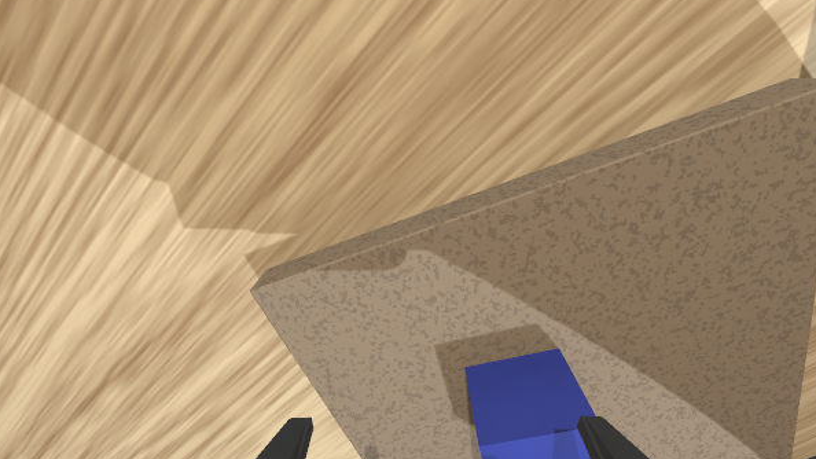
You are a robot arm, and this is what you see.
Is the target, the cube located at (532, 432), left or right of where the fingers are? Tell me briefly.
=> Easy: right.
What vertical jog, in the gripper's frame, puts the fingertips in line with the cube located at (532, 432) in centimeters? Tell me briefly.
=> 3.2 centimetres down in the wrist view.
Please identify which of pixel (176, 3) and the box located at (594, 276) is closest to the gripper fingertips. Answer in a sentence.
=> The box located at (594, 276) is nearer.
how far is the cube located at (532, 432) in front of gripper along the direction its pointing
Answer in centimeters. Tell me briefly.
=> Estimated 2.0 centimetres.
